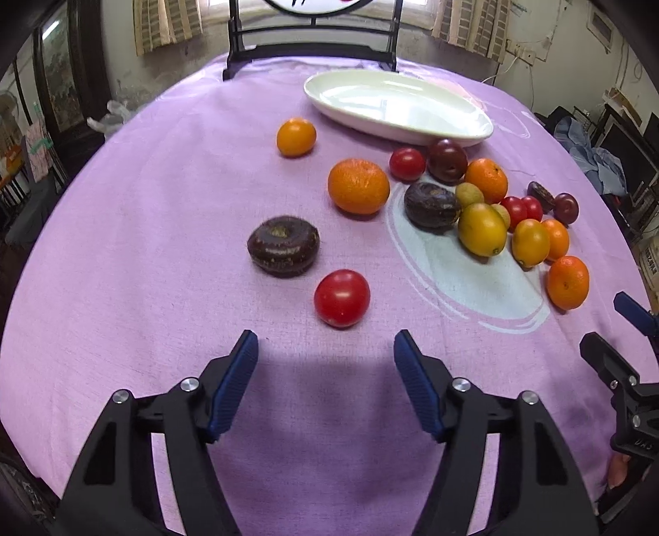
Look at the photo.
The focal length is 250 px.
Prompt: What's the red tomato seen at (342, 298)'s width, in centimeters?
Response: 2.7

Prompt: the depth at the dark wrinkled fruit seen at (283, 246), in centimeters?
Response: 13.9

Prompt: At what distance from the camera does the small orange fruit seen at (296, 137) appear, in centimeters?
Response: 20.1

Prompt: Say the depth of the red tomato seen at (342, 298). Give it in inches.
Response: 4.8

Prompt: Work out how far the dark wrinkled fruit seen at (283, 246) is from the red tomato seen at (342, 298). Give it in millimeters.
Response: 45

